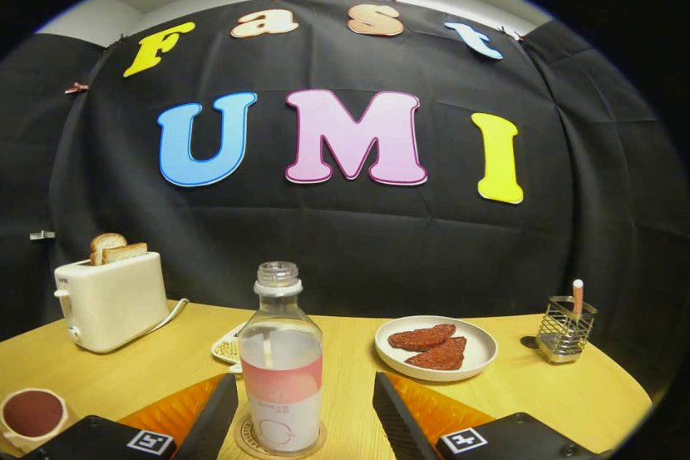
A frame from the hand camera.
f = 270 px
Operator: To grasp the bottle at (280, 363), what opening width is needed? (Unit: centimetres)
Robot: roughly 5.1 centimetres
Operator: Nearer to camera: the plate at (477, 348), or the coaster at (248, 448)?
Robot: the coaster
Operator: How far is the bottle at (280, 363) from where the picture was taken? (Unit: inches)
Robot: roughly 5.9 inches
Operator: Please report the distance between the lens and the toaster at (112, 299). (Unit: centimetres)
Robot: roughly 35.2 centimetres
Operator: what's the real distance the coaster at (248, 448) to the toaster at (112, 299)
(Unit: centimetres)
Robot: roughly 33.6 centimetres
